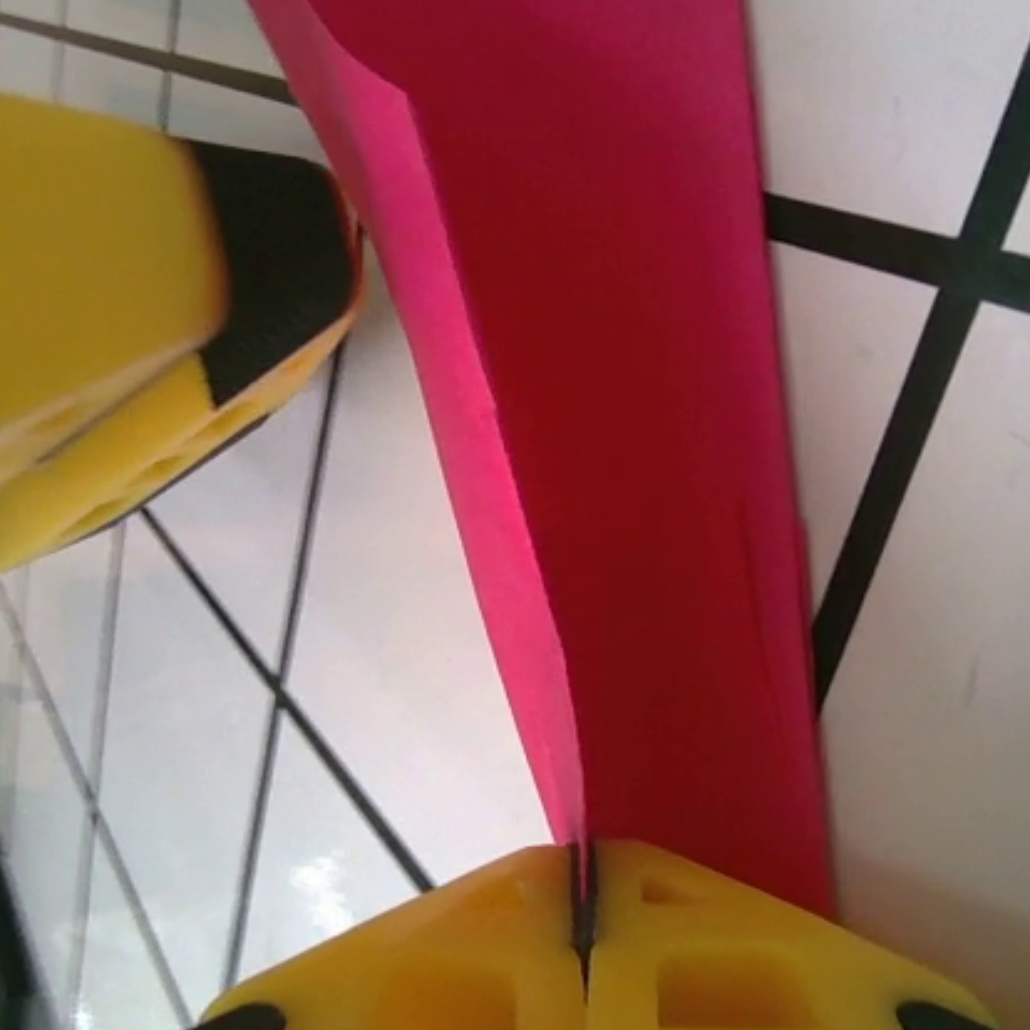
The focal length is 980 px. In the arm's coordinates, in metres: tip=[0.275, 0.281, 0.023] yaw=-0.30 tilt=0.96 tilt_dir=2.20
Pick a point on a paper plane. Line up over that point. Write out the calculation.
Paper plane: pixel (616, 306)
Spot straight below the gripper: (690, 870)
Error right in the image ≈ 0.003 m
Error up in the image ≈ 0.057 m
Image right, in the arm's axes = (cos(yaw), sin(yaw)) = (cos(-0.30), sin(-0.30)) = (0.955, -0.296)
Image up, in the arm's axes = (-sin(yaw), cos(yaw)) = (0.296, 0.955)
Move = error right * image right + error up * image up = 0.003 * (0.955, -0.296) + 0.057 * (0.296, 0.955) = (0.020, 0.054) m
New position = tip + move = (0.275, 0.281) + (0.020, 0.054) = (0.295, 0.335) m
Length of the move = sqrt(0.020^2 + 0.054^2) = 0.058 m
Lined up to begin with (within 0.02 m)? 0.058 >= 0.02, so no
